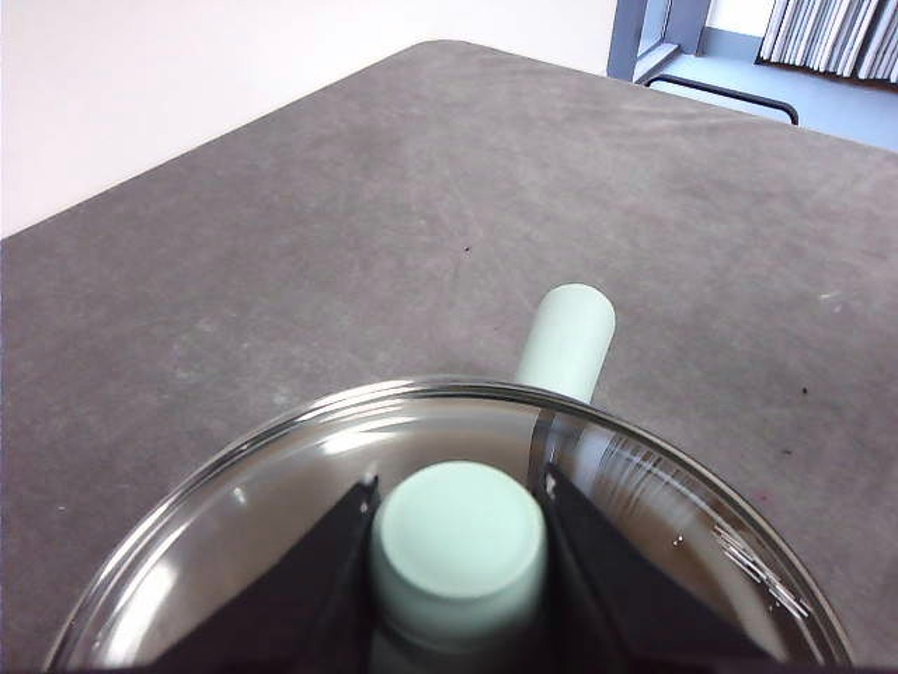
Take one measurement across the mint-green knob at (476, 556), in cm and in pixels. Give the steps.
Real span: about 2.4 cm
Edges: (371, 556), (545, 556)
Apparent span = 545 - 371 = 174 px
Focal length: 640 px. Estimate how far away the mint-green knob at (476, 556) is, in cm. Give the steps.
Distance from the camera = focal length * real span / apparent span = 640 * 2.4 / 174 = 8.8 cm
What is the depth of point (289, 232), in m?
0.49
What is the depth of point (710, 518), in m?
0.11
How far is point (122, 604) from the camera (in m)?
0.09
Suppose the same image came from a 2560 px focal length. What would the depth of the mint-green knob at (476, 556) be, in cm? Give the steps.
Distance from the camera = focal length * real span / apparent span = 2560 * 2.4 / 174 = 35.3 cm
